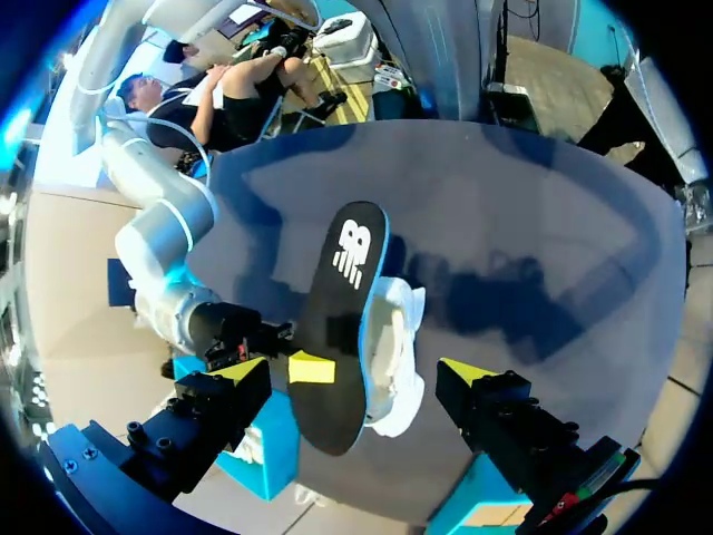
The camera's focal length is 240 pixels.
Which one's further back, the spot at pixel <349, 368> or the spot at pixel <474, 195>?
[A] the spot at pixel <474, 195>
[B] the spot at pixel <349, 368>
A
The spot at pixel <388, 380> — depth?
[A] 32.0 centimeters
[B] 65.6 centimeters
A
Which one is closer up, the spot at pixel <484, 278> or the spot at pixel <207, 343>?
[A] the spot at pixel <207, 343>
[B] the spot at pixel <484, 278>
A
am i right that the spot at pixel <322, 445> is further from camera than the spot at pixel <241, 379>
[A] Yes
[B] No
A
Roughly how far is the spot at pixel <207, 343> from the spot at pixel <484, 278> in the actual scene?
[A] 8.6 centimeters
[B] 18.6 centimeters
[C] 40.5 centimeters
C
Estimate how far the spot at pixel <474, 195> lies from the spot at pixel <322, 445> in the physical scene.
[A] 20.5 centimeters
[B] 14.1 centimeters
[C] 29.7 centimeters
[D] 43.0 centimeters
D
